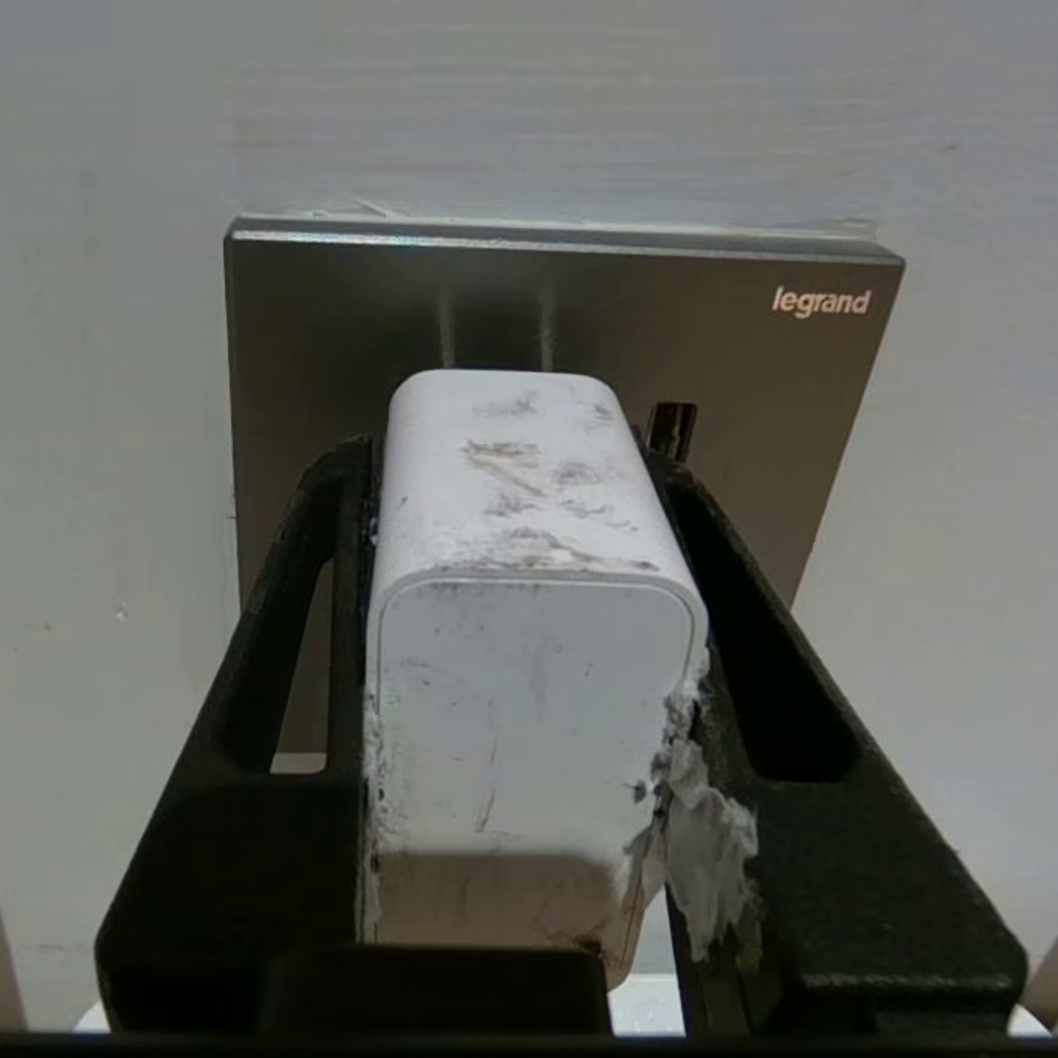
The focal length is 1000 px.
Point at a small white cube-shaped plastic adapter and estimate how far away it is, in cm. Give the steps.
Location: (536, 604)
Edges: (367, 657), (694, 687)
Apparent span = sqrt((694 - 367)^2 + (687 - 657)^2) = 328 px
Actual span ≈ 3.1 cm
Depth = focal length * actual span / apparent span = 1000 * 3.1 / 328 = 9.5 cm
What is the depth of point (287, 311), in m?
0.13
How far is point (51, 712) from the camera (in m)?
0.18
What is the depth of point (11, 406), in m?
0.15
